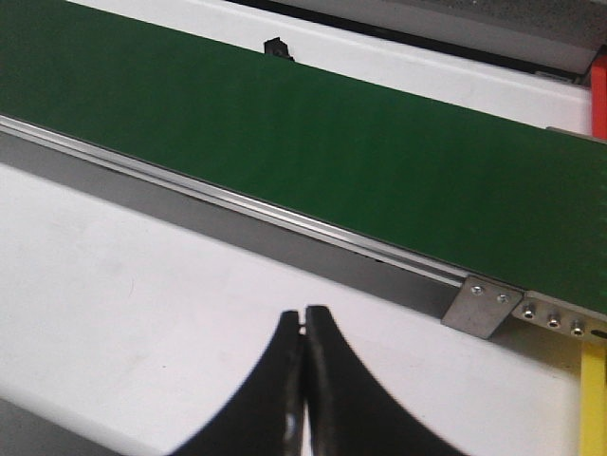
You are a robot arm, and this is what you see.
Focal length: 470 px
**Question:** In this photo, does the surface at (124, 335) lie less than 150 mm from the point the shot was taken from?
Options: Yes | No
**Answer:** No

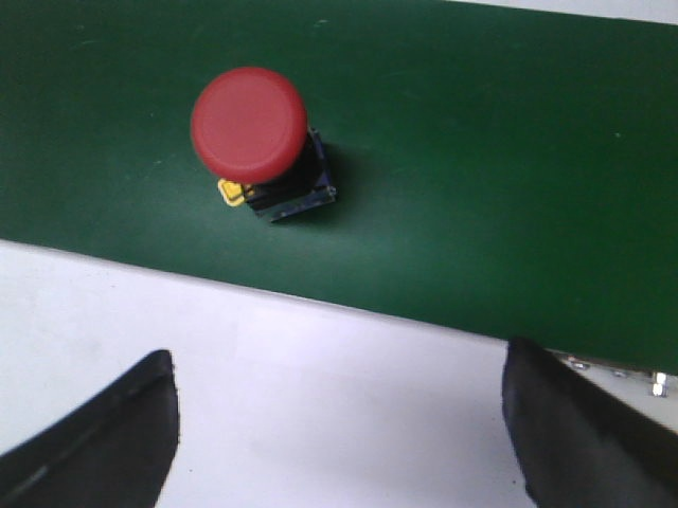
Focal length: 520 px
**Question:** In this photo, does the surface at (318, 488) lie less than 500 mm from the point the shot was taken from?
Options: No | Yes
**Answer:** Yes

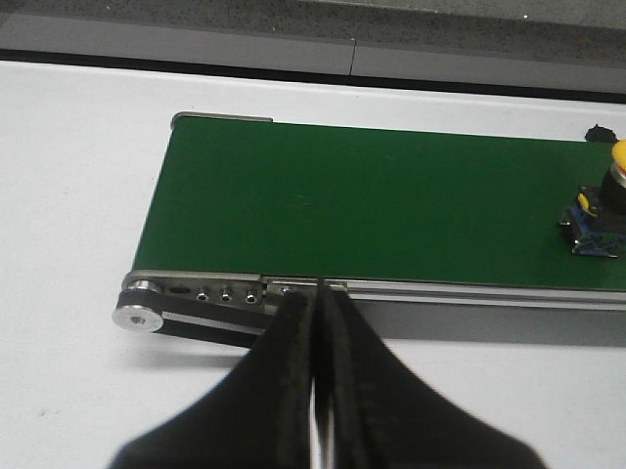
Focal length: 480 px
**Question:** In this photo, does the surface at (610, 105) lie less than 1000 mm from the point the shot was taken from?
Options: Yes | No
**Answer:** Yes

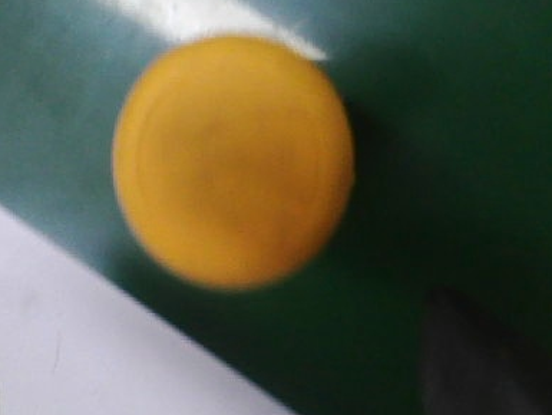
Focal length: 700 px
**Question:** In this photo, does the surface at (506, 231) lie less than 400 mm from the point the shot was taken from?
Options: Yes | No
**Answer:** Yes

